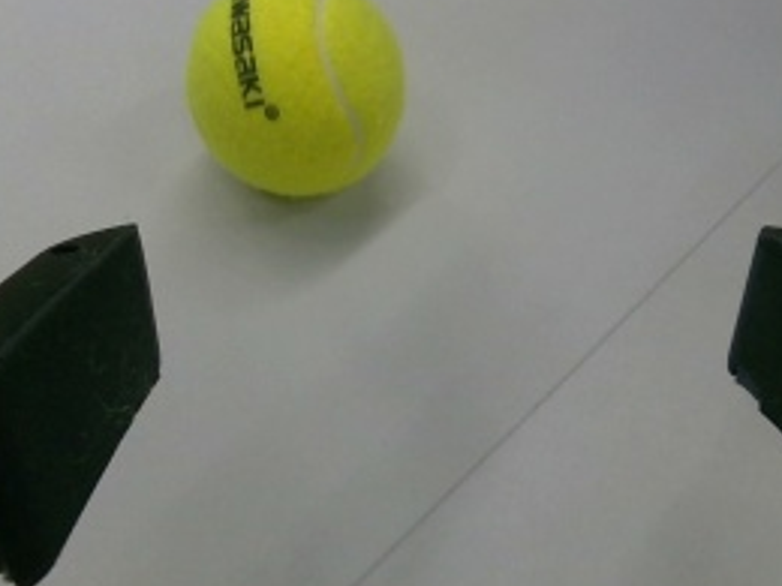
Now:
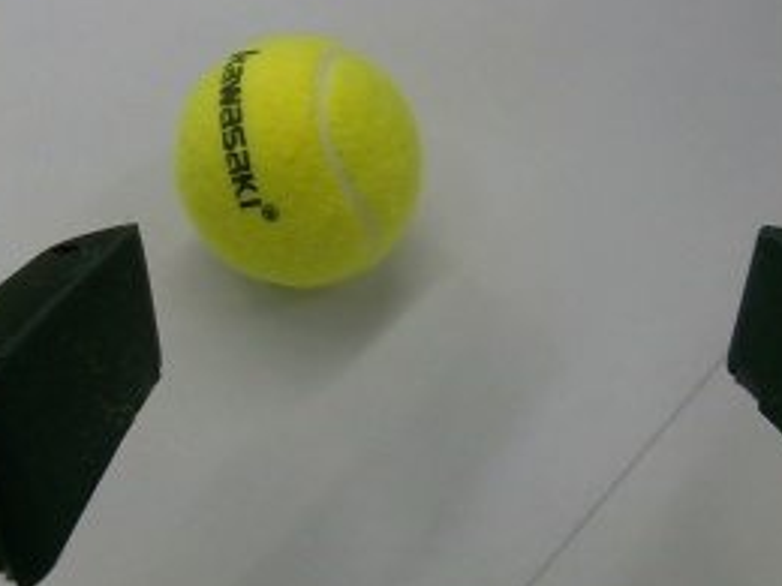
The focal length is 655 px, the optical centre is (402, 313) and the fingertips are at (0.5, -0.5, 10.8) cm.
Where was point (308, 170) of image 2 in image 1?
[307, 75]
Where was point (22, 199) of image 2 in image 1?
[40, 124]
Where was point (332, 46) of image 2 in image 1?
out of view
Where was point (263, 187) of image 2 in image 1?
[266, 88]
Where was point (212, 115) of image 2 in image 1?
[223, 27]
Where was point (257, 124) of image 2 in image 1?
[263, 33]
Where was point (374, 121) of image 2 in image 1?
[365, 38]
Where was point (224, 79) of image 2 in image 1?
out of view
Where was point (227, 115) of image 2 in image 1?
[236, 26]
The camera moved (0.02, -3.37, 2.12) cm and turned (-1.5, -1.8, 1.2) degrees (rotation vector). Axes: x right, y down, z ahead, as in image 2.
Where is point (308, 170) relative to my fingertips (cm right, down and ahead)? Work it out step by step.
Match in image 1: (307, 75)
Lens distortion: small
With the camera's turn undone = (307, 75) rotated by (1.5, 1.8, -1.2) degrees = (322, 58)
Parallax in y = 58 − 170 = -112 px
Pixels from centre = 58 − 313 = -255 px
Depth = (focal length × move down − pixels from centre × move ahead) / parallax = (655 × (-3.37) − (-255) × 2.12) / (-112) = (-2207.35 − (-540.6)) / (-112) = -1666.75 / (-112) = 14.9 cm
Right of the camera = (x − centre x) × depth / focal length = (308 − 402) × 14.9 / 655 = -2.1 cm
Down from the camera = (y − centre y) × depth / focal length = (170 − 313) × 14.9 / 655 = -3.3 cm
From the fingertips = (right, down, depth) − fingertips = (-2.1, -3.3, 14.9) − (0.5, -0.5, 10.8) = (-2.6, -2.8, 4.1) cm
Between the fingers? no
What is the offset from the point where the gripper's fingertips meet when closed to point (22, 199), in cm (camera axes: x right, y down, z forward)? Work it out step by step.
Match in image 1: (40, 124)
Lens distortion: small
With the camera's turn undone = (40, 124) rotated by (1.5, 1.8, -1.2) degrees = (60, 116)
Parallax in y = 116 − 199 = -83 px
Pixels from centre = 116 − 313 = -197 px
Depth = (focal length × move down − pixels from centre × move ahead) / parallax = (655 × (-3.37) − (-197) × 2.12) / (-83) = (-2207.35 − (-417.64)) / (-83) = -1789.71 / (-83) = 21.6 cm
Right of the camera ≈ -12.7 cm
Down from the camera ≈ -3.8 cm
From the fingertips = (right, down, depth) − fingertips = (-12.7, -3.8, 21.6) − (0.5, -0.5, 10.8) = (-13.2, -3.3, 10.8) cm
Between the fingers? no
